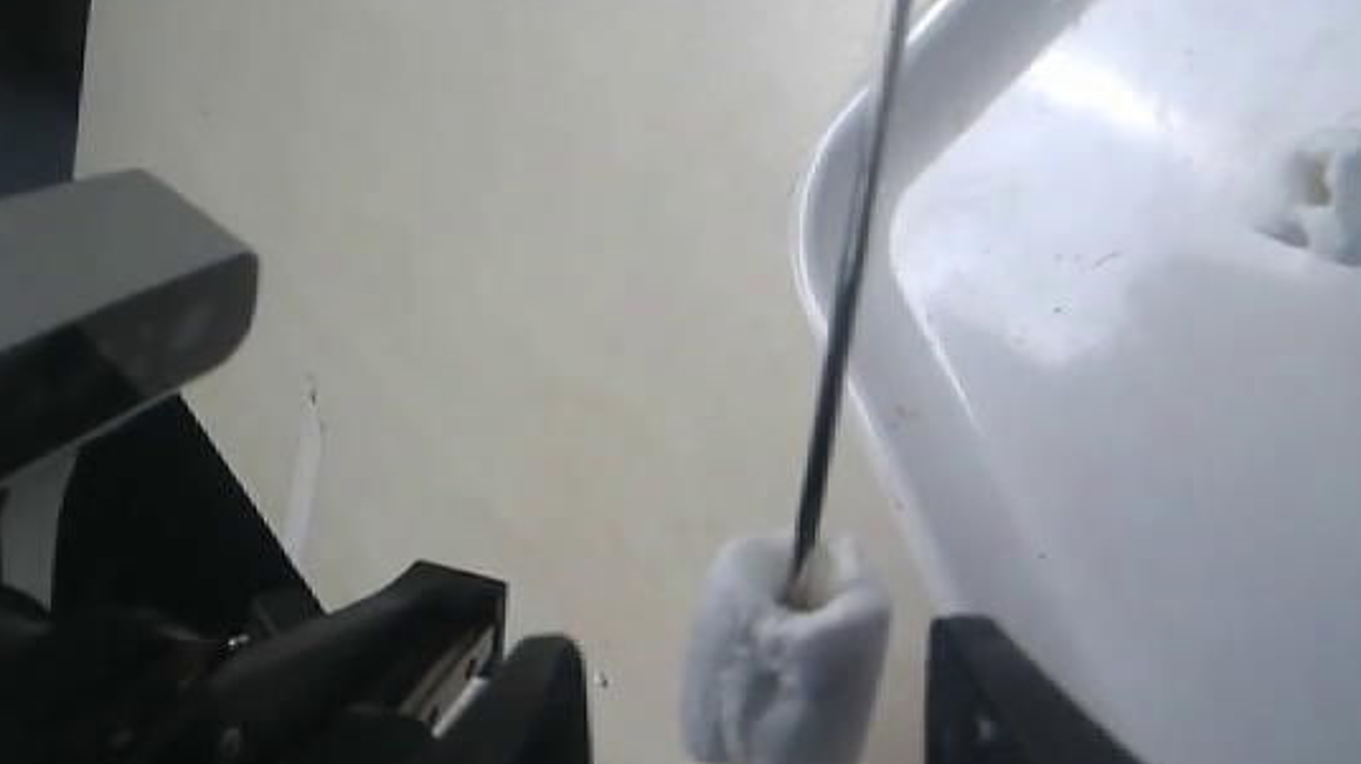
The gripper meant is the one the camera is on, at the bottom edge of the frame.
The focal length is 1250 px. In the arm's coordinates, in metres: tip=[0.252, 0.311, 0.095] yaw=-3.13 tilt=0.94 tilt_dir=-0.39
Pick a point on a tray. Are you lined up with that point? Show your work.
Tray: pixel (1230, 468)
Going straight down, the gripper lands at: (1298, 605)
Gap right in the picture ≈ -0.011 m
Gap up in the picture ≈ 0.019 m
Picture right, in the arm's axes = (cos(yaw), sin(yaw)) = (cos(-3.13), sin(-3.13)) = (-1.000, -0.012)
Picture up, in the arm's axes = (-sin(yaw), cos(yaw)) = (0.012, -1.000)
Move = gap right * picture right + gap up * picture up = -0.011 * (-1.000, -0.012) + 0.019 * (0.012, -1.000) = (0.011, -0.019) m
Goal = tip + move = (0.252, 0.311) + (0.011, -0.019) = (0.263, 0.292) m
Distance to move = sqrt(0.011^2 + (-0.019)^2) = 0.022 m
Lined up (within 0.02 m)? 0.022 >= 0.02, so no
